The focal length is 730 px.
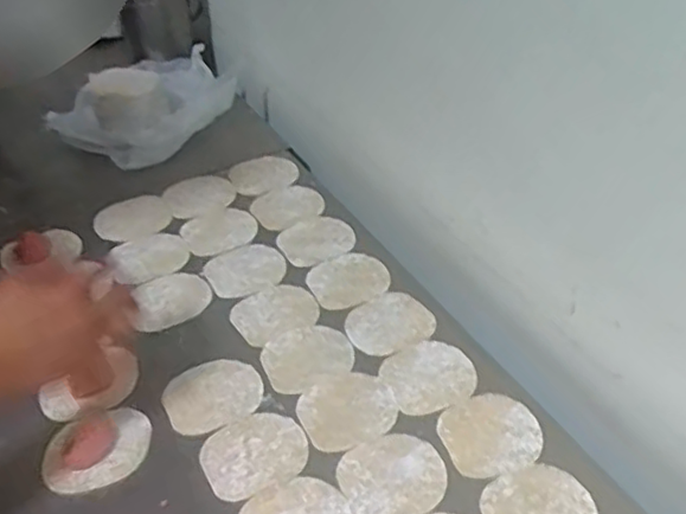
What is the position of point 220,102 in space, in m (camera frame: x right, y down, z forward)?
(-0.169, -0.216, 1.036)

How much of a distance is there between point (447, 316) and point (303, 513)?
0.781ft

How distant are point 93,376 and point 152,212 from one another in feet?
0.89

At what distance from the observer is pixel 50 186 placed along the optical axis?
967 millimetres

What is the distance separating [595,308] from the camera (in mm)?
592

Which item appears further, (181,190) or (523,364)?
(181,190)

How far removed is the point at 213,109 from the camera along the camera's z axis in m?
1.03

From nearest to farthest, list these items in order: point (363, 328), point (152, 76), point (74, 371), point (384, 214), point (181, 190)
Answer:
1. point (74, 371)
2. point (363, 328)
3. point (384, 214)
4. point (181, 190)
5. point (152, 76)

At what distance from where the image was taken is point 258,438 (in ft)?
2.08

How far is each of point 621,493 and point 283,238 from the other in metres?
0.45

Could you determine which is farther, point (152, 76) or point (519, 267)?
point (152, 76)

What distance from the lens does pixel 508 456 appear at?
0.59 metres

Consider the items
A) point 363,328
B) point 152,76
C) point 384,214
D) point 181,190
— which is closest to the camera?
point 363,328

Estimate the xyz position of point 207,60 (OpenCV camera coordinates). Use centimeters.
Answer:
(-18.4, -26.9, 101.7)

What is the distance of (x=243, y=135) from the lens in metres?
0.97

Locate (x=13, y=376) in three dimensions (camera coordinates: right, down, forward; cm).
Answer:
(-26.1, 9.5, 60.2)

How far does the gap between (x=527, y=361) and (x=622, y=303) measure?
0.10 m

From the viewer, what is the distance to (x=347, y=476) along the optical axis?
0.60 m

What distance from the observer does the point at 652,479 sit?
52.8cm

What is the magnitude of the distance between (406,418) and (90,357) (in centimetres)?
27.1

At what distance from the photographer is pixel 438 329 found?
0.71 meters

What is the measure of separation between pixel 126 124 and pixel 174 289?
1.012ft

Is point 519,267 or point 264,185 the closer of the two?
point 519,267
